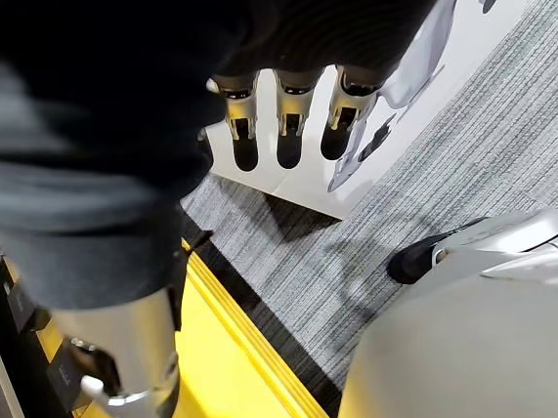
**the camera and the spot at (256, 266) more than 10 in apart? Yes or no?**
Yes

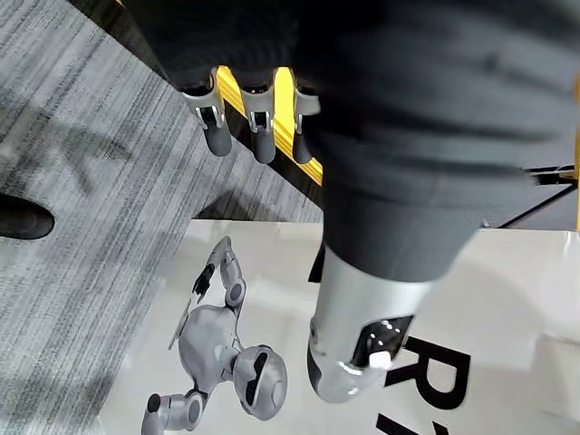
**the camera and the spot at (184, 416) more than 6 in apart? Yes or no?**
Yes

